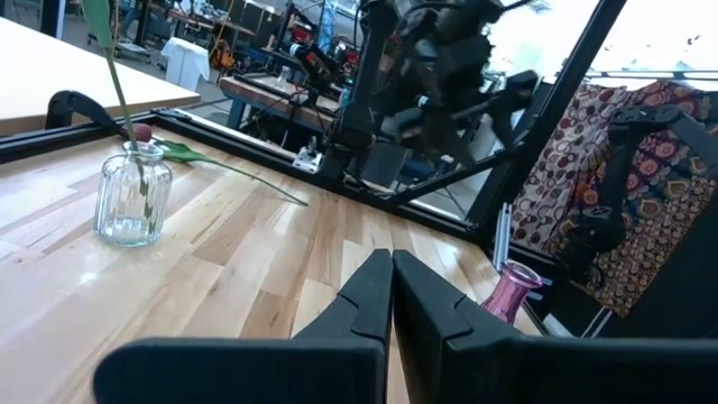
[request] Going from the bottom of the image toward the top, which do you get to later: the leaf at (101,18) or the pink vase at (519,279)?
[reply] the leaf
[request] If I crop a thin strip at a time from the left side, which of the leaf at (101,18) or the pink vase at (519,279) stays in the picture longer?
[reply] the pink vase
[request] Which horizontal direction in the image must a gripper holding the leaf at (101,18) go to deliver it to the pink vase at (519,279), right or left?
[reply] right
